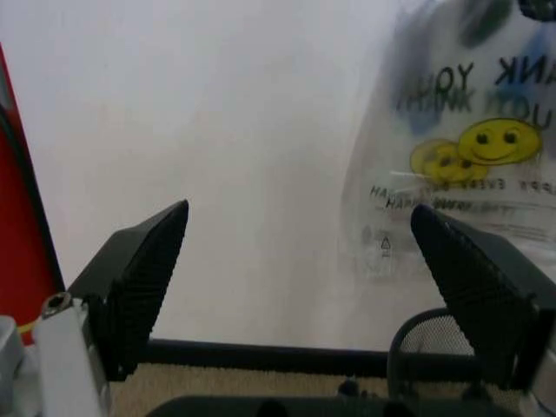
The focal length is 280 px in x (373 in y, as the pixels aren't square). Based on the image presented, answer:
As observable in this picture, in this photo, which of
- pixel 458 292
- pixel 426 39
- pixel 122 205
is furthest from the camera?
pixel 122 205

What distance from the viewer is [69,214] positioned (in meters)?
0.565

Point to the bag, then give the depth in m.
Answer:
(469, 156), 0.480 m

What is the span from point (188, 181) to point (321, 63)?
0.283 meters

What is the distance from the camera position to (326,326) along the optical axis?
59.8 centimetres

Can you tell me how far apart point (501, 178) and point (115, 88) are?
67.9 cm

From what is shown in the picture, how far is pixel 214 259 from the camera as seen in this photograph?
571mm

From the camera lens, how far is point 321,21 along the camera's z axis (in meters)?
0.436

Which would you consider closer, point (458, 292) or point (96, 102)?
point (458, 292)

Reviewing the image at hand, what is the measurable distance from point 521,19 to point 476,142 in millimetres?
141

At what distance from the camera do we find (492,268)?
84 mm

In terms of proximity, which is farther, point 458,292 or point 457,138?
point 457,138

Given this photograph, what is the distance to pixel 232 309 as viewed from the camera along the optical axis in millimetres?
603

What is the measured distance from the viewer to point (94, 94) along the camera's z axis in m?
0.493

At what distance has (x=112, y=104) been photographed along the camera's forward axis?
1.627 feet

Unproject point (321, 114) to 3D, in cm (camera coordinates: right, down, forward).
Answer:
(7.5, -12.3, 47.7)

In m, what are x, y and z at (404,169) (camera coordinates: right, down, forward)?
(0.224, -0.055, 0.494)
